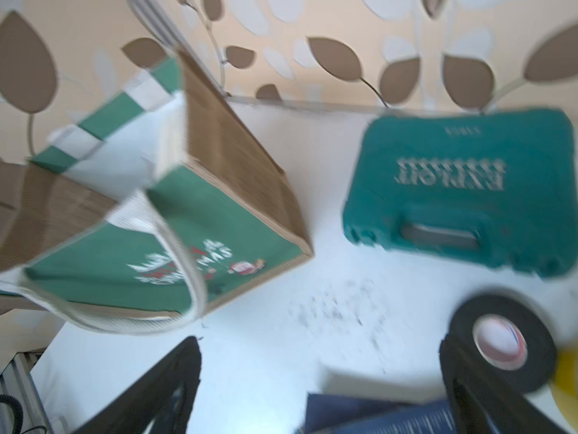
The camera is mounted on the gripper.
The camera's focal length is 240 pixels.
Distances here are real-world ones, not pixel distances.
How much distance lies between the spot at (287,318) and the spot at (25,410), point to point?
roughly 0.539 m
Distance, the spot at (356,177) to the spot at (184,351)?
It comes to 0.297 m.
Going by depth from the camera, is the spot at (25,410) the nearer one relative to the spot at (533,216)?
no
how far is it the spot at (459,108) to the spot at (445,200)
Best guess: 0.215 m.
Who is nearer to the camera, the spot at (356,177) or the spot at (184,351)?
Looks like the spot at (184,351).
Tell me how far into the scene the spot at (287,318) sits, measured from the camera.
It's roughly 0.354 m from the lens.
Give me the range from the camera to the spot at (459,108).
That's 0.378 m.
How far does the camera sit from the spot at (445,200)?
I'd say 0.268 m.
